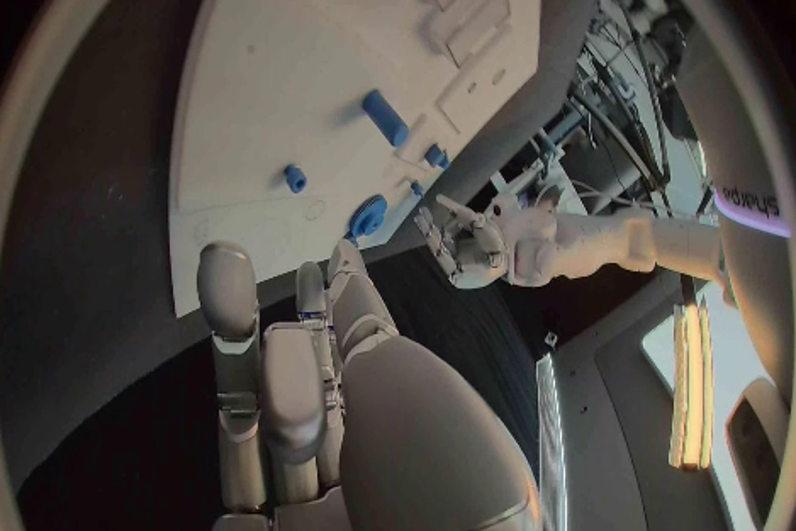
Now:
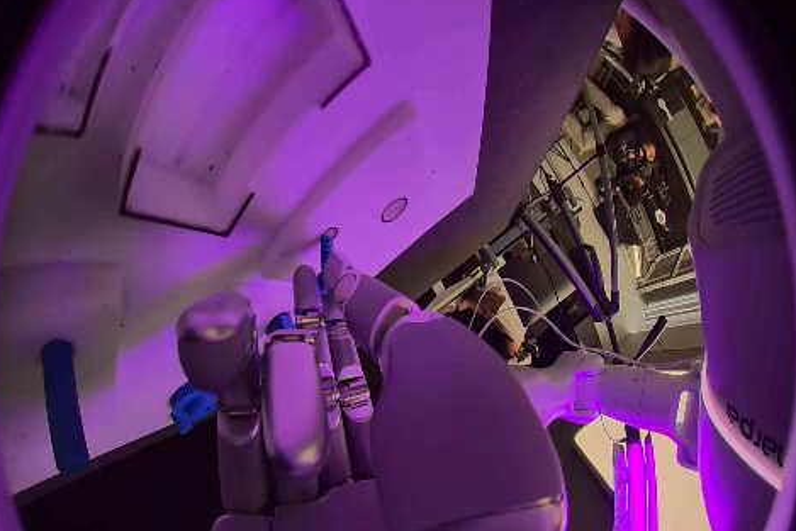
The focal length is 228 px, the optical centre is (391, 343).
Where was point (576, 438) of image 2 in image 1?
[643, 342]
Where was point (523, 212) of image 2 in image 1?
[576, 92]
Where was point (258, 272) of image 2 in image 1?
[437, 104]
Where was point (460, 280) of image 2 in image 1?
[521, 174]
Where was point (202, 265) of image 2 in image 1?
[424, 89]
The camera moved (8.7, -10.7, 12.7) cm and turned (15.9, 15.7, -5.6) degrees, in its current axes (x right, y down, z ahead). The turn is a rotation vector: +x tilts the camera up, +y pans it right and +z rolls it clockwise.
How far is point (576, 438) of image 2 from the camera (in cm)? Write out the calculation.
Match in image 1: (643, 342)
Lens distortion: too large to triangulate
Depth: about 184.7 cm
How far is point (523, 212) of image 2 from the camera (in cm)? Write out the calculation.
Match in image 1: (576, 92)
Lens distortion: too large to triangulate
Depth: about 48.2 cm
